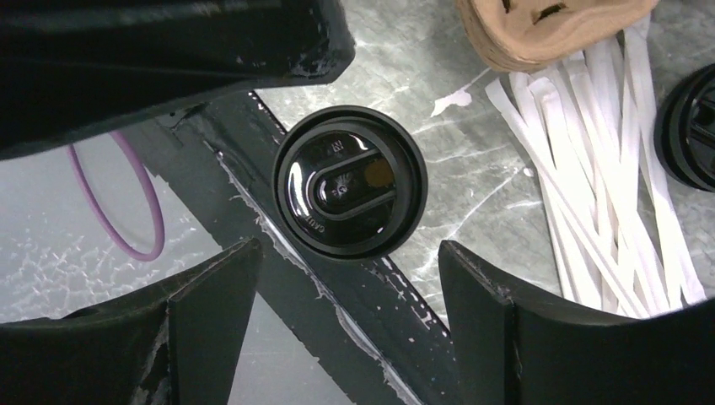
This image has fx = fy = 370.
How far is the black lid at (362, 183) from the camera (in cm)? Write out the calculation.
Physical span ≈ 8.1 cm
Endpoints: (275, 183), (426, 183)
Span in pixels = 426 − 275 = 151 px
Depth = focal length × physical span ÷ span in pixels = 370 × 8.1 ÷ 151 = 19.8 cm
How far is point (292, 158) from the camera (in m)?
0.19
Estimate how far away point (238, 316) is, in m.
0.12
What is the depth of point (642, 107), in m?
0.26
